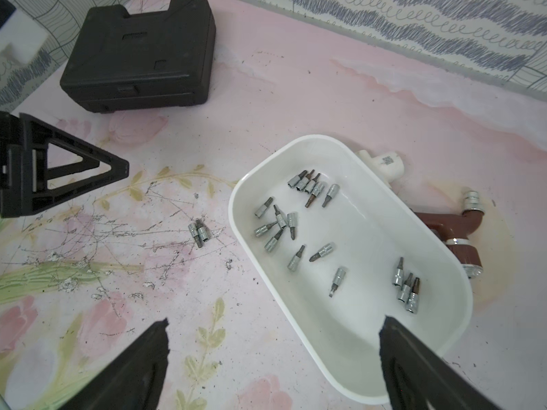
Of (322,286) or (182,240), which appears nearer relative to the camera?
(322,286)

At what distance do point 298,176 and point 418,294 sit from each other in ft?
0.648

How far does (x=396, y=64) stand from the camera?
39.8cm

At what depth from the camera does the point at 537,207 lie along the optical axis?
300 millimetres

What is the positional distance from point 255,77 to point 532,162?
43.5 cm

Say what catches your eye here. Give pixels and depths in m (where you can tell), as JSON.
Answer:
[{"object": "brown faucet", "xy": [458, 234], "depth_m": 0.272}, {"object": "storage box", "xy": [240, 219]}]

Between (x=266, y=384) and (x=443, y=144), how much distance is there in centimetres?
38.4

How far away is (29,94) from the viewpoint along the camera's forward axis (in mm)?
487

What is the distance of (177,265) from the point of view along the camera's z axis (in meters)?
0.315

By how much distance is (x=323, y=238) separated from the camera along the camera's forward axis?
30.7cm

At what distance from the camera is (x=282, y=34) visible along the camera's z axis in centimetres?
44.6

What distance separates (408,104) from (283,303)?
0.347m

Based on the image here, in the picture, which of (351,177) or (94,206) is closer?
(351,177)

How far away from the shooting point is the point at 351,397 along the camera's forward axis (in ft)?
0.648

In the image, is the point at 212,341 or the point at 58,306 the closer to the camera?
the point at 212,341

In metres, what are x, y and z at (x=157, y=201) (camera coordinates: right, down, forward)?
(-0.178, -0.005, 0.349)

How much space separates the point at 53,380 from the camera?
281 mm

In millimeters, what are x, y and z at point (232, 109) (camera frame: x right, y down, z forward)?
(-72, -156, 396)
